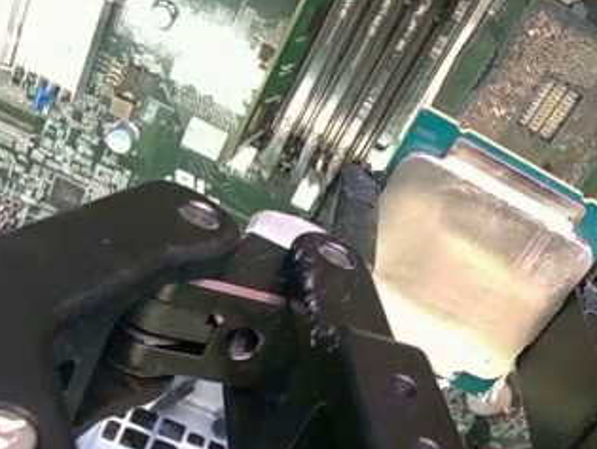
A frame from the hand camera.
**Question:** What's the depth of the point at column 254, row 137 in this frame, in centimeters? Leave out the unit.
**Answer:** 24.9

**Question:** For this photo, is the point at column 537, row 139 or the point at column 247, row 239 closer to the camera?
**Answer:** point at column 247, row 239

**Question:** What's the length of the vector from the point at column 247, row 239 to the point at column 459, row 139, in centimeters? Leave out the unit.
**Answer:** 4.3

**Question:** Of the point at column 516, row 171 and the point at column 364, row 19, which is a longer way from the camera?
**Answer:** point at column 364, row 19

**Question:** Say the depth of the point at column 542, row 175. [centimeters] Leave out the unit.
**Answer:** 13.6

